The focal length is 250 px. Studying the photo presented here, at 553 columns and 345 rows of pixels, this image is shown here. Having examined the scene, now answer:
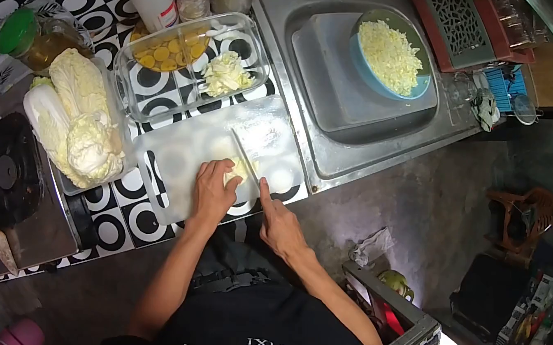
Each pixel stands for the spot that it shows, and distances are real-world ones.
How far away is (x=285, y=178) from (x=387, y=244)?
1.367 metres

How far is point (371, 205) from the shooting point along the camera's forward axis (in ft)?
4.992

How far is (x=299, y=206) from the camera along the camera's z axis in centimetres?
140.9

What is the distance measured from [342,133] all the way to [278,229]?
33.5cm

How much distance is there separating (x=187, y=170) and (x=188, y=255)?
0.586 feet

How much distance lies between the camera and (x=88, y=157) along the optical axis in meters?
0.283

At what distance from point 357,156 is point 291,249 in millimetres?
271

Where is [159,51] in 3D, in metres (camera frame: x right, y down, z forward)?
(-0.232, -0.259, 0.445)

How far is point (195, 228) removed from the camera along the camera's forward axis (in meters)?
0.409

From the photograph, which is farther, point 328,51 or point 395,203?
point 395,203

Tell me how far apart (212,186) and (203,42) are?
307 millimetres

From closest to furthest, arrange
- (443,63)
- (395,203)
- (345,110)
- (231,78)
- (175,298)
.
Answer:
(175,298), (231,78), (345,110), (443,63), (395,203)

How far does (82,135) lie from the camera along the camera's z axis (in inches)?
11.34

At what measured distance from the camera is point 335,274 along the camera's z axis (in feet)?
4.818

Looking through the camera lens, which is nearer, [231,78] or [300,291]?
[300,291]

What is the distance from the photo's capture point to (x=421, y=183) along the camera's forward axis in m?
1.586

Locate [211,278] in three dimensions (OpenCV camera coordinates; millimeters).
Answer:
(-119, 202, 438)

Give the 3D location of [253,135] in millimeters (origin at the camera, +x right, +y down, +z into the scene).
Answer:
(-46, -76, 511)

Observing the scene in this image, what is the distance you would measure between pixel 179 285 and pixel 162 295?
0.110ft

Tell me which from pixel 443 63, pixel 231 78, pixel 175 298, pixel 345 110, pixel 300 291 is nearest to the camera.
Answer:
pixel 175 298

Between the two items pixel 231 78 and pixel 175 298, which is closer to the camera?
pixel 175 298

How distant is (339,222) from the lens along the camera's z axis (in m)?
1.460

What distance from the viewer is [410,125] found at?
0.689 meters
